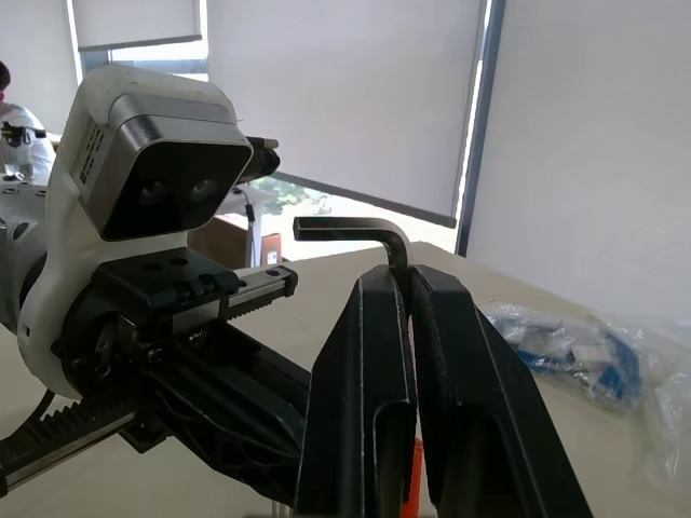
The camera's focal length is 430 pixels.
The Euclidean distance from the surface at [19, 434] to the loose key located at [352, 229] measures 0.108 m.
The straight-line distance between the surface at [159, 99] and the surface at [51, 338] is 0.080 m.
In the real scene, the surface at [161, 188] and the surface at [160, 351] are separated by 0.047 m, point to point.
In camera coordinates, the loose key located at [352, 229] has a depth of 0.095 m.
Weighing the surface at [51, 338] against the surface at [645, 382] for camera distance, the nearer is the surface at [51, 338].
Between the surface at [238, 148] and the surface at [645, 382], the distance is 0.483 m.
From the viewpoint of this photo, the surface at [159, 99] is 0.110 m away.
